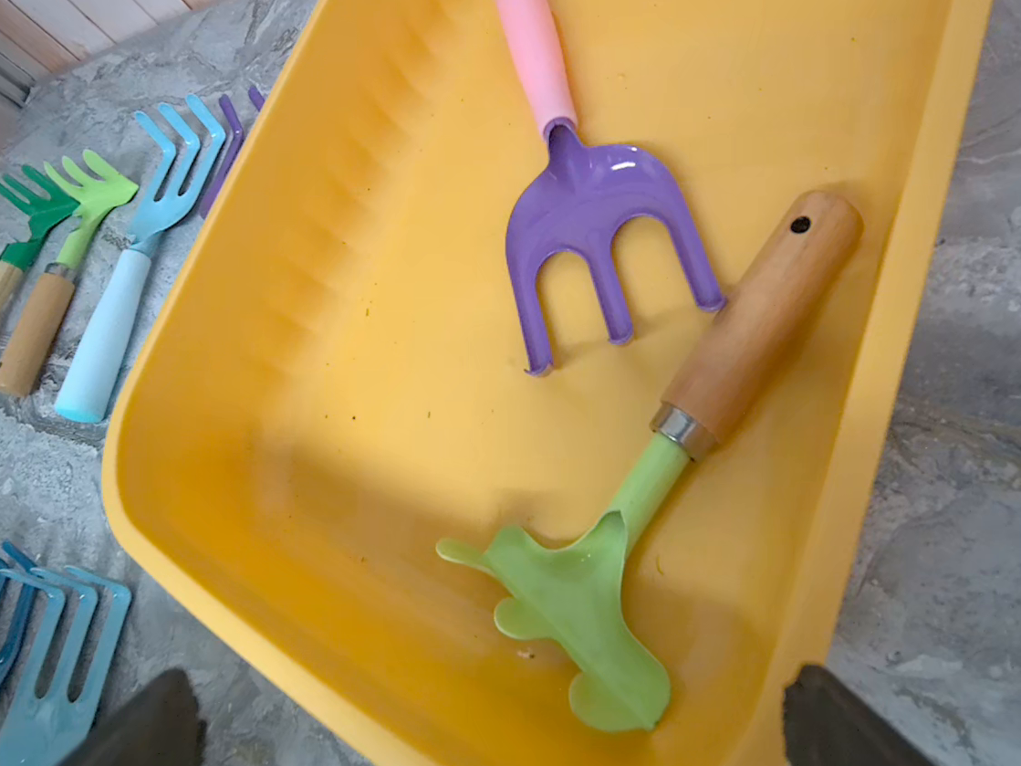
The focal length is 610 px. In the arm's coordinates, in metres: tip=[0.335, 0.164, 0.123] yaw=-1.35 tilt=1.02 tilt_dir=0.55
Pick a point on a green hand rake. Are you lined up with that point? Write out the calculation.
Green hand rake: at (582, 613)
Going straight down, the gripper lands at: (658, 700)
Offset right in the picture ≈ -0.020 m
Offset up in the picture ≈ 0.022 m
Picture right, in the arm's axes = (cos(yaw), sin(yaw)) = (cos(-1.35), sin(-1.35)) = (0.219, -0.976)
Picture up, in the arm's axes = (-sin(yaw), cos(yaw)) = (0.976, 0.219)
Move = offset right * picture right + offset up * picture up = -0.020 * (0.219, -0.976) + 0.022 * (0.976, 0.219) = (0.017, 0.024) m
New position = tip + move = (0.335, 0.164) + (0.017, 0.024) = (0.352, 0.188) m
Length of the move = sqrt(0.017^2 + 0.024^2) = 0.029 m
Lined up (within 0.02 m)? 0.029 >= 0.02, so no
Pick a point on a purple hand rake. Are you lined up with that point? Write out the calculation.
Purple hand rake: at (591, 214)
Going straight down, the gripper lands at: (658, 700)
Offset right in the picture ≈ -0.006 m
Offset up in the picture ≈ 0.158 m
Picture right, in the arm's axes = (cos(yaw), sin(yaw)) = (cos(-1.35), sin(-1.35)) = (0.219, -0.976)
Picture up, in the arm's axes = (-sin(yaw), cos(yaw)) = (0.976, 0.219)
Move = offset right * picture right + offset up * picture up = -0.006 * (0.219, -0.976) + 0.158 * (0.976, 0.219) = (0.153, 0.040) m
New position = tip + move = (0.335, 0.164) + (0.153, 0.040) = (0.488, 0.204) m
Length of the move = sqrt(0.153^2 + 0.040^2) = 0.158 m
Lined up (within 0.02 m)? 0.158 >= 0.02, so no
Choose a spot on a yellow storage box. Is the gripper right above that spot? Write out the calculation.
Yellow storage box: at (318, 288)
Going straight down, the gripper lands at: (658, 700)
Offset right in the picture ≈ -0.133 m
Offset up in the picture ≈ 0.154 m
Picture right, in the arm's axes = (cos(yaw), sin(yaw)) = (cos(-1.35), sin(-1.35)) = (0.219, -0.976)
Picture up, in the arm's axes = (-sin(yaw), cos(yaw)) = (0.976, 0.219)
Move = offset right * picture right + offset up * picture up = -0.133 * (0.219, -0.976) + 0.154 * (0.976, 0.219) = (0.121, 0.164) m
New position = tip + move = (0.335, 0.164) + (0.121, 0.164) = (0.456, 0.328) m
Length of the move = sqrt(0.121^2 + 0.164^2) = 0.204 m
Lined up (within 0.02 m)? 0.204 >= 0.02, so no
